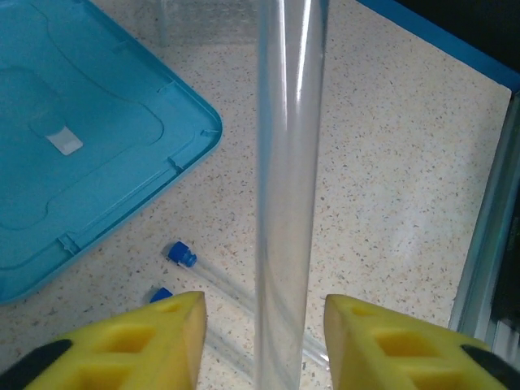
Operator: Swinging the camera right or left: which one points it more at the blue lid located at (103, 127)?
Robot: left
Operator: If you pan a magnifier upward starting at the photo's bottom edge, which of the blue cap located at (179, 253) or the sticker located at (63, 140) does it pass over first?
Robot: the blue cap
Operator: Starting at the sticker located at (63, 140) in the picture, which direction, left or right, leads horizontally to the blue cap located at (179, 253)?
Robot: right
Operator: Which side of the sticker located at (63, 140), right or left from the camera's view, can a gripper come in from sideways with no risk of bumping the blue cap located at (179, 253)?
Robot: left
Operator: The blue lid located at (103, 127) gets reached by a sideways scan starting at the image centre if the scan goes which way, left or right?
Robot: left
